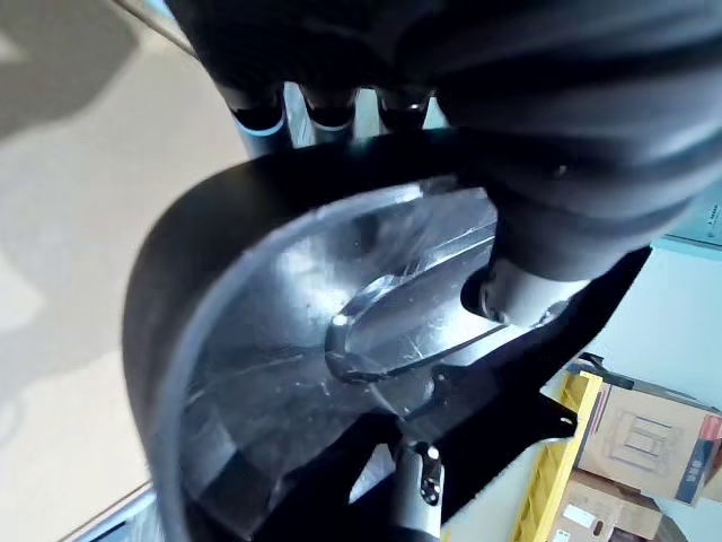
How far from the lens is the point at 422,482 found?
0.14 meters

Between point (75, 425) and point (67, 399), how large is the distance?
1.01 inches

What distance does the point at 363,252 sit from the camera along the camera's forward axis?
5.98 inches

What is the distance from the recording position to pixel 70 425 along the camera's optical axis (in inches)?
10.19

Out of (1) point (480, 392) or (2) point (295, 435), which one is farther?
(1) point (480, 392)

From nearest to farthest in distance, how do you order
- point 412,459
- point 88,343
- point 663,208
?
1. point 663,208
2. point 412,459
3. point 88,343

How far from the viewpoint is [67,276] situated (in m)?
0.23

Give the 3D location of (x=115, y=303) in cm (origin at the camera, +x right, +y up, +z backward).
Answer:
(-19.1, -0.9, -26.5)

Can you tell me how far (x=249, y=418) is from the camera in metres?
0.16

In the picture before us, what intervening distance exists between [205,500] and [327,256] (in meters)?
0.11

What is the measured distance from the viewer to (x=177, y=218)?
85 millimetres

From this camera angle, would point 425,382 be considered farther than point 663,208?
Yes

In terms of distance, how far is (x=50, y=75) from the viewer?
0.20 m

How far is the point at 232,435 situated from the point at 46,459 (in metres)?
0.20

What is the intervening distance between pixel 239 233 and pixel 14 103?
8.80 inches

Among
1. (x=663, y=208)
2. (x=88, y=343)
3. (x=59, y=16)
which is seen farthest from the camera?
(x=88, y=343)

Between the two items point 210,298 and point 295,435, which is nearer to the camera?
point 210,298

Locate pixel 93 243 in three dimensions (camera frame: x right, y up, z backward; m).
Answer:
(-0.187, 0.032, -0.239)

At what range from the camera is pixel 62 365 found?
0.24 metres

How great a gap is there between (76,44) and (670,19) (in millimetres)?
299

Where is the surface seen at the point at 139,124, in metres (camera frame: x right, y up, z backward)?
(-0.169, 0.122, -0.259)

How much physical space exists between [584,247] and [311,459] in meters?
0.16

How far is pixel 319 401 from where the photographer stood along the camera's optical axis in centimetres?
17.7
